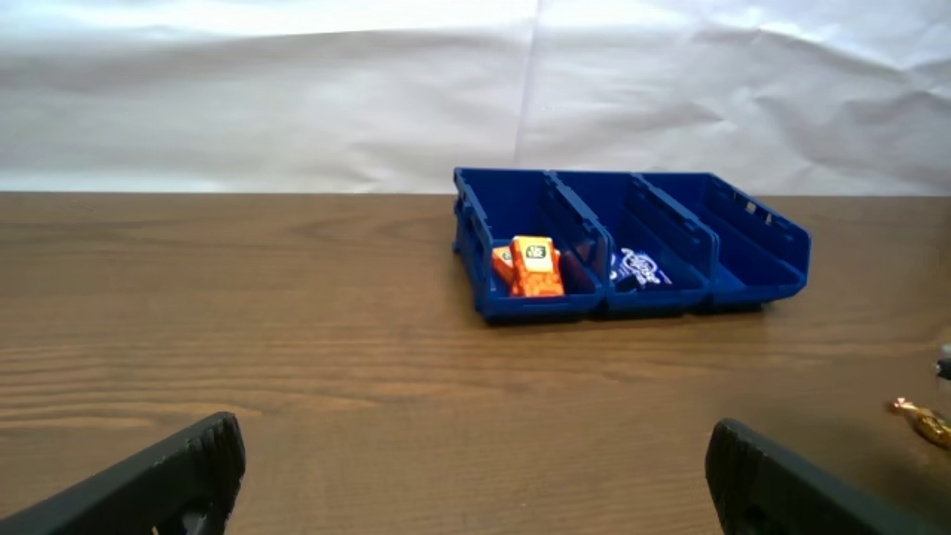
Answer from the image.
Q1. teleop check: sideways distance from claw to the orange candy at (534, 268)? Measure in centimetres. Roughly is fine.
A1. Right: 4 centimetres

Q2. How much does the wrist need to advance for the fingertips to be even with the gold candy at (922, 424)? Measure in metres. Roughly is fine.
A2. 0.20 metres

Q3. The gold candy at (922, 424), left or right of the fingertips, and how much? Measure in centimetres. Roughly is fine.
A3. Right: 31 centimetres

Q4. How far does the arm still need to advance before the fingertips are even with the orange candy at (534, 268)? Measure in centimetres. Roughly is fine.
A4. 30 centimetres

